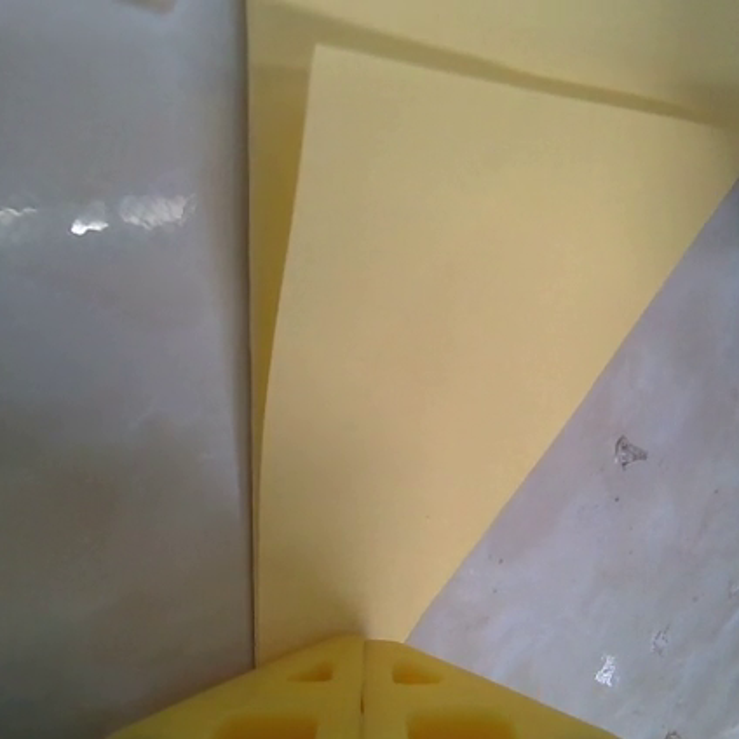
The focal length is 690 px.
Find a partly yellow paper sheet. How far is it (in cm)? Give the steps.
Location: (487, 230)
Opposite edges: (437, 592), (538, 91)
Span in pixels = √((538 − 437)² + (592 − 91)²) = 511 px
Physical span ≈ 7.2 cm
Distance = focal length × physical span / span in pixels = 690 × 7.2 / 511 = 9.7 cm
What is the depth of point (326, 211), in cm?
7.6
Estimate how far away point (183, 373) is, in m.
0.070
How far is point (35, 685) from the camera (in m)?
0.068
